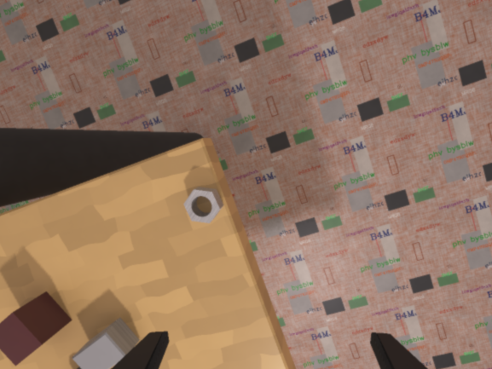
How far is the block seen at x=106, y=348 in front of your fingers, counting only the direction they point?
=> roughly 100 mm
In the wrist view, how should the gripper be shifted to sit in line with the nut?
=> 60 mm to the left; 11 mm up
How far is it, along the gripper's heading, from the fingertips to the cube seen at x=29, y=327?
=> roughly 99 mm
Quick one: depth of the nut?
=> roughly 257 mm
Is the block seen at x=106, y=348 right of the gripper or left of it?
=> left
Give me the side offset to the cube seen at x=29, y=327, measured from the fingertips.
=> 199 mm to the left
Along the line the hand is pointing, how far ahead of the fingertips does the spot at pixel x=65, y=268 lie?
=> roughly 137 mm
